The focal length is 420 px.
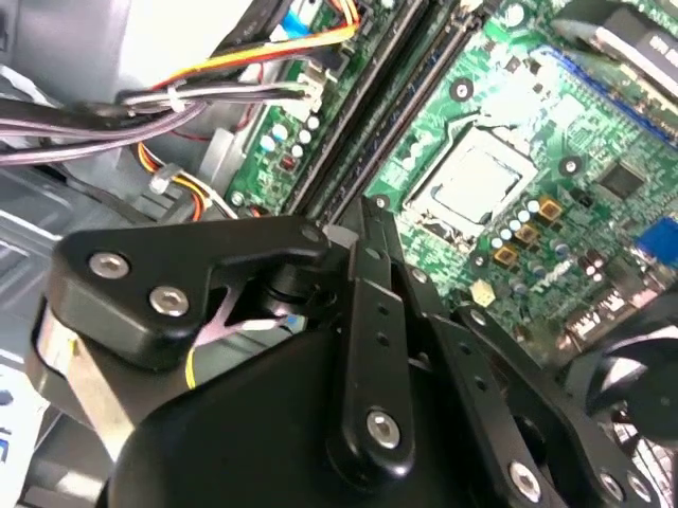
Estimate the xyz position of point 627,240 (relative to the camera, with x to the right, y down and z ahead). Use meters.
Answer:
(0.174, -0.006, 0.249)

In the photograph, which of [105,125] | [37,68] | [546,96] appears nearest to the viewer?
[105,125]

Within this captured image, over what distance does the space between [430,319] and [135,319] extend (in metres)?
0.067

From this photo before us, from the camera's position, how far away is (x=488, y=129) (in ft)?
0.713

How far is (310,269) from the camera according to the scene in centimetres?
11.4

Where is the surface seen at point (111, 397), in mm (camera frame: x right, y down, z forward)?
(-36, 24, 67)

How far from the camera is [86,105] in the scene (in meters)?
0.162

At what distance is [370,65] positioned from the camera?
19.9 centimetres

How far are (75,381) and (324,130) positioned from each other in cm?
17.7

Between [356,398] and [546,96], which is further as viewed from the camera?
[546,96]

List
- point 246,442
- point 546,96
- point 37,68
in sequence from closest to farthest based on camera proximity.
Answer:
point 246,442, point 546,96, point 37,68

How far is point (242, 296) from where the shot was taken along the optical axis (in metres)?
0.112

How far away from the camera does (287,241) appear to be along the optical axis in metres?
0.110

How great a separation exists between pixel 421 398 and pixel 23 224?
6.83 inches

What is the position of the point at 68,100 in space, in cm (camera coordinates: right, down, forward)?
(-15.9, -8.9, 24.6)

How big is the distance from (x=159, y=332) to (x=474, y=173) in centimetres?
19.8

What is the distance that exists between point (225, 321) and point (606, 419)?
8.32 inches

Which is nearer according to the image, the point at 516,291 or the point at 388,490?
the point at 388,490

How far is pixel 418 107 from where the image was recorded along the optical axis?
212 millimetres

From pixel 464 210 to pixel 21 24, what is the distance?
0.863ft

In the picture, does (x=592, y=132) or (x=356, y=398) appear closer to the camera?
(x=356, y=398)

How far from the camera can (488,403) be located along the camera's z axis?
0.081 metres

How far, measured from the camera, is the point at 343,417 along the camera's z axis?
2.52 inches
